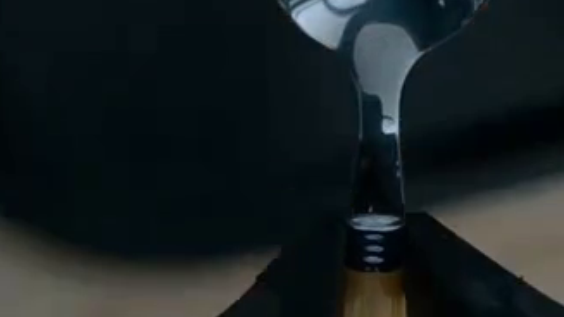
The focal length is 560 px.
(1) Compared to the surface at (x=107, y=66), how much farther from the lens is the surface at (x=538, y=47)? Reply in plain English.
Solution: 2.7 centimetres farther.
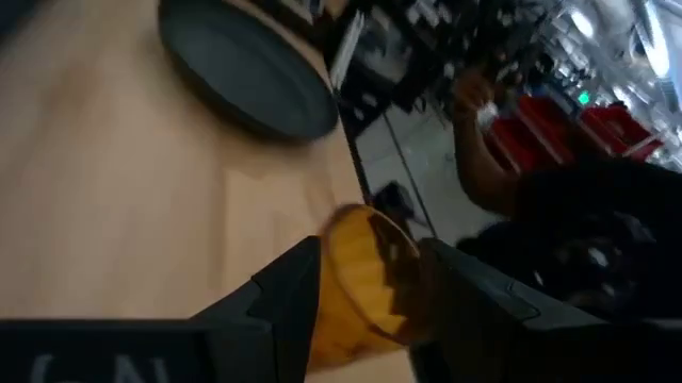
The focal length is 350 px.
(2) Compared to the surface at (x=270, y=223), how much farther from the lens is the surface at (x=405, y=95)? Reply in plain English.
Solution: 54.3 centimetres farther.
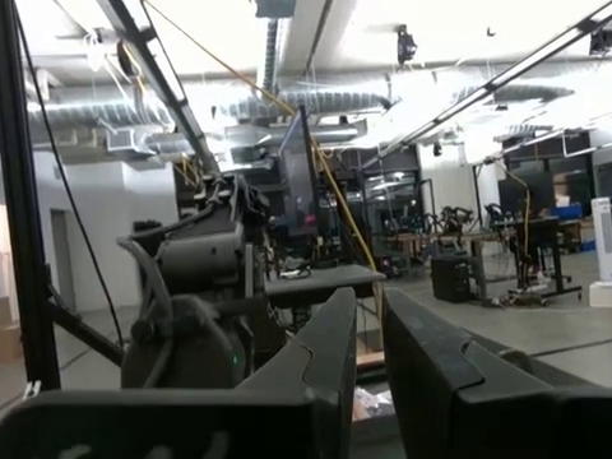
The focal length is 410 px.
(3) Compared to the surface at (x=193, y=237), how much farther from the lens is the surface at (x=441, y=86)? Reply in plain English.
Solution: 407.5 centimetres farther.
